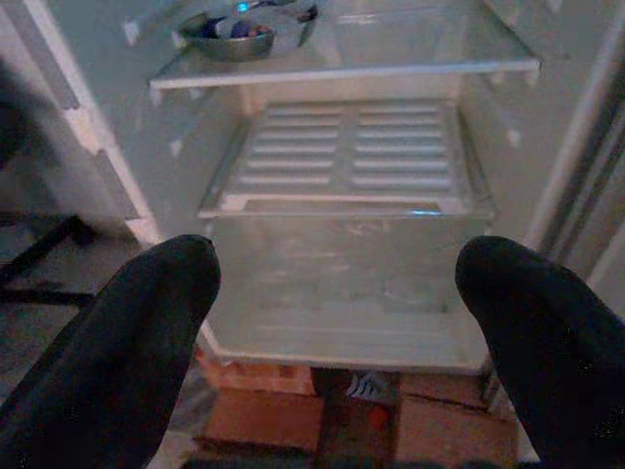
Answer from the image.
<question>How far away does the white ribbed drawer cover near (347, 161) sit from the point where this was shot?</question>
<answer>About 20.9 inches</answer>
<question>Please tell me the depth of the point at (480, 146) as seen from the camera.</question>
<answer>About 20.1 inches</answer>
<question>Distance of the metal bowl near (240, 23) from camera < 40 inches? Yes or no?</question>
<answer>Yes</answer>
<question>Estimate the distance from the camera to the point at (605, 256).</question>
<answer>About 11.6 inches</answer>
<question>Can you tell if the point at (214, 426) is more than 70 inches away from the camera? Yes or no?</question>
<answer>No</answer>
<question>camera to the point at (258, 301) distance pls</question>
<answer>About 26.8 inches</answer>
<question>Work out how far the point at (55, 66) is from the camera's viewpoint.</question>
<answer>About 12.2 inches</answer>
